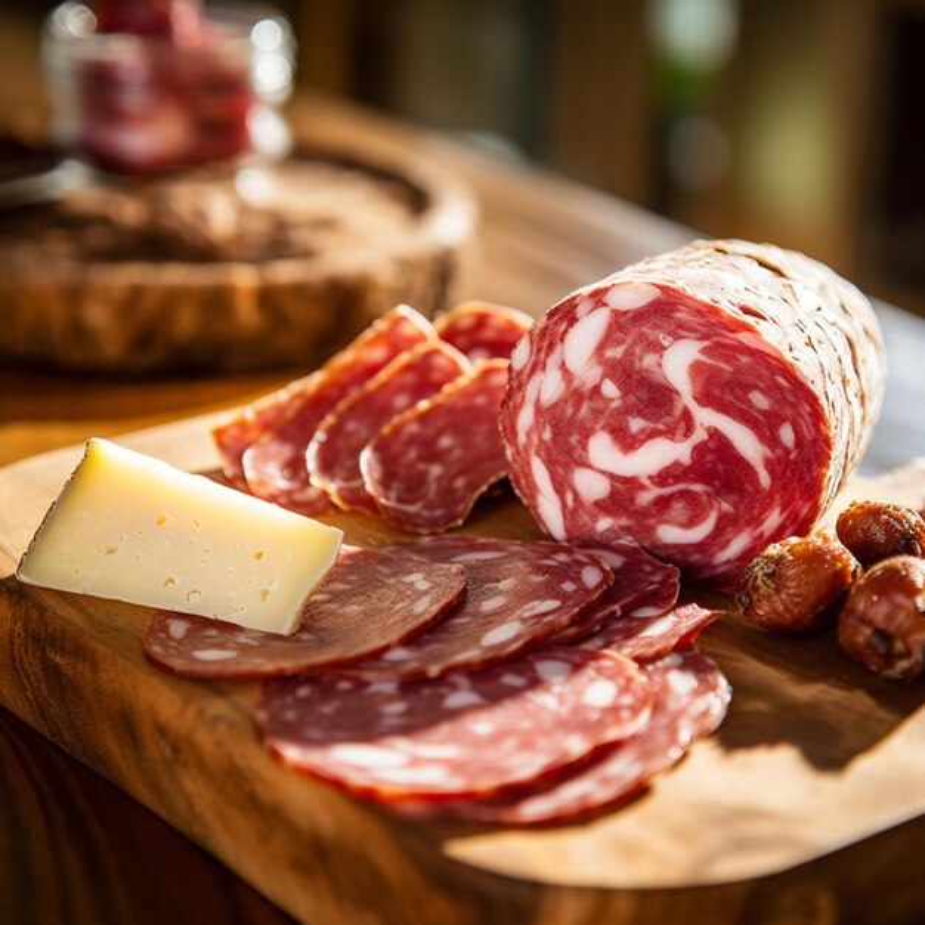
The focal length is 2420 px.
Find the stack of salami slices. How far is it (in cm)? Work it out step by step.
Location: (473, 676)
Edge pixels: (145, 649), (726, 684)
Apparent span = sqrt((726 - 145)^2 + (684 - 649)^2) = 582 px
Real span: about 12.5 cm
Distance = focal length * real span / apparent span = 2420 * 12.5 / 582 = 52.0 cm
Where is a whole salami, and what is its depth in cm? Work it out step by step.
Location: (696, 404)
Edge pixels: (510, 469), (879, 339)
Apparent span = sqrt((879 - 510)^2 + (469 - 339)^2) = 391 px
Real span: about 9.3 cm
Distance = focal length * real span / apparent span = 2420 * 9.3 / 391 = 57.6 cm
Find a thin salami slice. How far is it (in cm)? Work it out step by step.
Location: (455, 723)
Edge pixels: (266, 741), (650, 705)
Apparent span = sqrt((650 - 266)^2 + (741 - 705)^2) = 386 px
Real span: about 8.0 cm
Distance = focal length * real span / apparent span = 2420 * 8.0 / 386 = 50.2 cm
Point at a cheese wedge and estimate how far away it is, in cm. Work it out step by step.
Location: (176, 543)
Edge pixels: (46, 516), (324, 572)
Apparent span = sqrt((324 - 46)^2 + (572 - 516)^2) = 284 px
Real span: about 6.6 cm
Distance = focal length * real span / apparent span = 2420 * 6.6 / 284 = 56.2 cm
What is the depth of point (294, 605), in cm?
54.2
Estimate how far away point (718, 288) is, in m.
0.569
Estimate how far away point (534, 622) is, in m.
0.533
